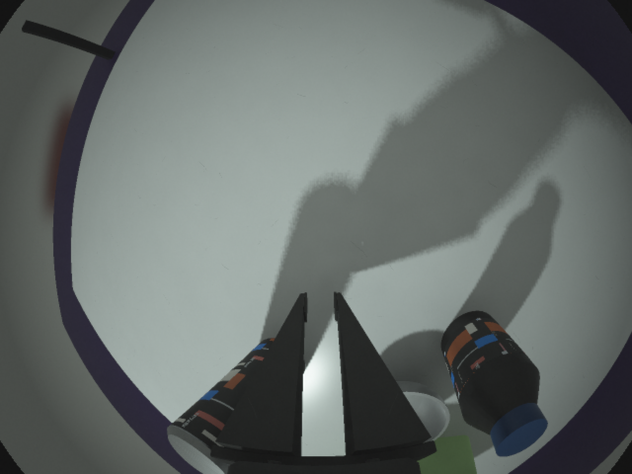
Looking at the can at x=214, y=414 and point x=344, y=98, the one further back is point x=344, y=98.
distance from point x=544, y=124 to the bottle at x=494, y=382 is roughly 209 mm
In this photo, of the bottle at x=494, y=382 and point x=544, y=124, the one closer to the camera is the bottle at x=494, y=382.
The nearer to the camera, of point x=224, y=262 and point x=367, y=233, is point x=367, y=233.
